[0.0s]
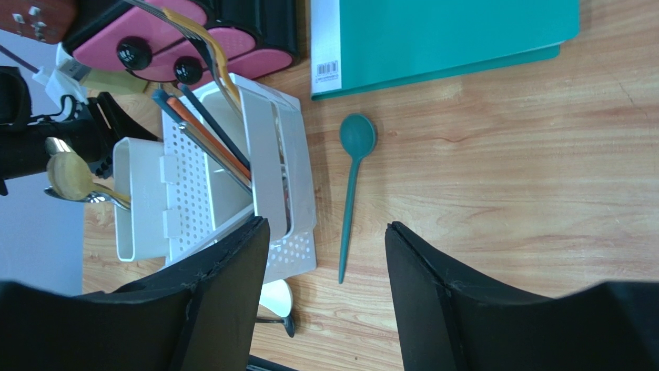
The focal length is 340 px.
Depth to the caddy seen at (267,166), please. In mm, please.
268 mm

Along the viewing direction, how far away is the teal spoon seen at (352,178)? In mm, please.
353 mm

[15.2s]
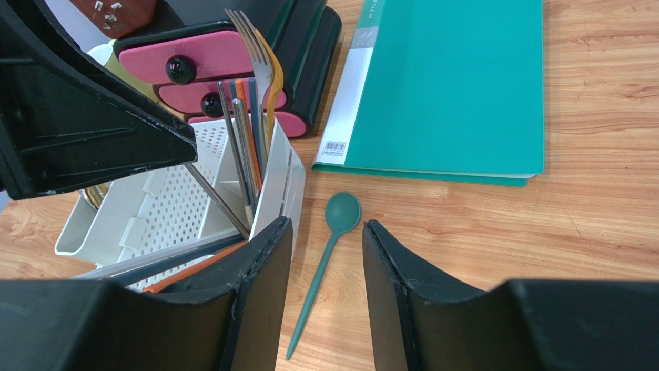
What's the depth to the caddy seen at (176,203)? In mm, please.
389 mm

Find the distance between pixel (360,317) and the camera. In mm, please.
325 mm

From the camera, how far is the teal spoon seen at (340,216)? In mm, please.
371 mm

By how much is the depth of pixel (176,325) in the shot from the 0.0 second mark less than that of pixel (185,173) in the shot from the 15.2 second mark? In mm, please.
339 mm

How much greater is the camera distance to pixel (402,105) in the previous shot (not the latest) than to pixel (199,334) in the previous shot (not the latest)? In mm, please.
258 mm

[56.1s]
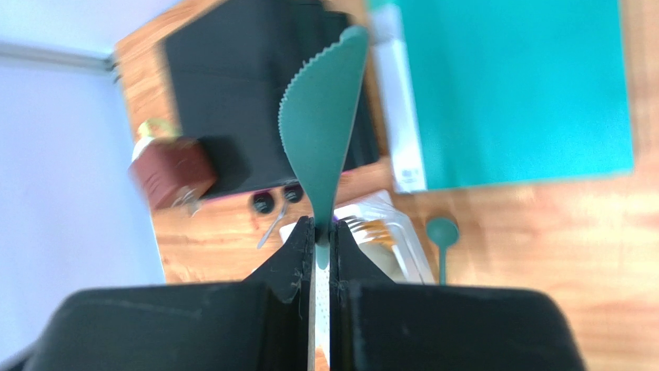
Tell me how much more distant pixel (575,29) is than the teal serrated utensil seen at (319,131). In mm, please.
220 mm

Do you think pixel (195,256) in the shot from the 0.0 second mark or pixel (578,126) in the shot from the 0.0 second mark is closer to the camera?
Pixel (195,256) in the shot from the 0.0 second mark

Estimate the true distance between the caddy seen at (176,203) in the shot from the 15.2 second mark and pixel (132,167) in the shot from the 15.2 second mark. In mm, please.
218 mm

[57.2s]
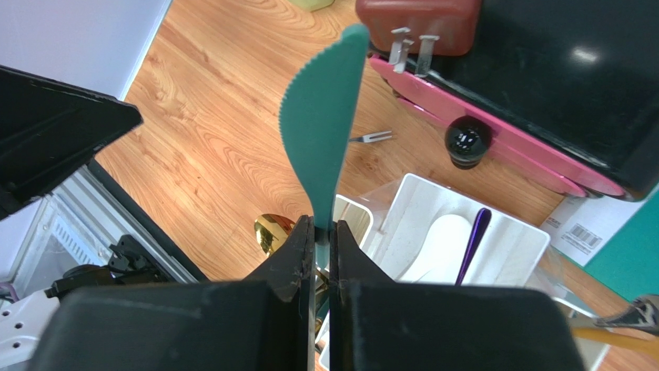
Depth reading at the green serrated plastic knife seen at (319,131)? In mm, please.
98 mm

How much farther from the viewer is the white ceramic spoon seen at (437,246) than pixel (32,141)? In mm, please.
215 mm

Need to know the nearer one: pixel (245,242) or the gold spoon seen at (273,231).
The gold spoon seen at (273,231)

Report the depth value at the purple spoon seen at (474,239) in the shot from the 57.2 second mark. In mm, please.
300 mm

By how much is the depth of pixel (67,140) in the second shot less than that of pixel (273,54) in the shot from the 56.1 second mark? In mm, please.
149 mm

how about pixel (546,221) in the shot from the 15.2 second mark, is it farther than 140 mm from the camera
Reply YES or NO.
YES

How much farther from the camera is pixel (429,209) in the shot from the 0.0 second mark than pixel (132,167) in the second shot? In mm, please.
131 mm

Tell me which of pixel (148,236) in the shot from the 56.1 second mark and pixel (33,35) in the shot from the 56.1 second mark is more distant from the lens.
Pixel (148,236) in the shot from the 56.1 second mark

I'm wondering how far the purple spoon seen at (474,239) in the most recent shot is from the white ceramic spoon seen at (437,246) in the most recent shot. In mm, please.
78 mm

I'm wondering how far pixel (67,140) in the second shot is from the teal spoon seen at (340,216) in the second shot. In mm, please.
257 mm

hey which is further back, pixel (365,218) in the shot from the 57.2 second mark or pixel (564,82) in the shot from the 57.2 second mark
Pixel (365,218) in the shot from the 57.2 second mark

